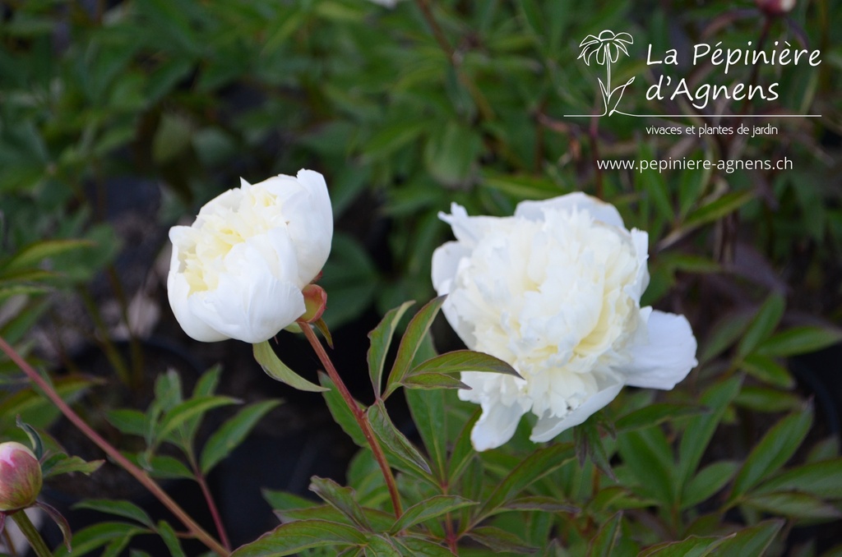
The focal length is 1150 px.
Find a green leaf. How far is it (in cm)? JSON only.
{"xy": [464, 363], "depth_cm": 55.2}
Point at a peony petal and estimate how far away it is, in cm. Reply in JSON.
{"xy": [569, 205], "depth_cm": 64.8}
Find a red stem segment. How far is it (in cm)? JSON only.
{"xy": [356, 416], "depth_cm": 55.4}
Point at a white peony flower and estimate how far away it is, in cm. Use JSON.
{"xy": [554, 314], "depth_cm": 58.3}
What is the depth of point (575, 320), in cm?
57.7
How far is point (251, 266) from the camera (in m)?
0.524
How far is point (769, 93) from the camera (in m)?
0.866
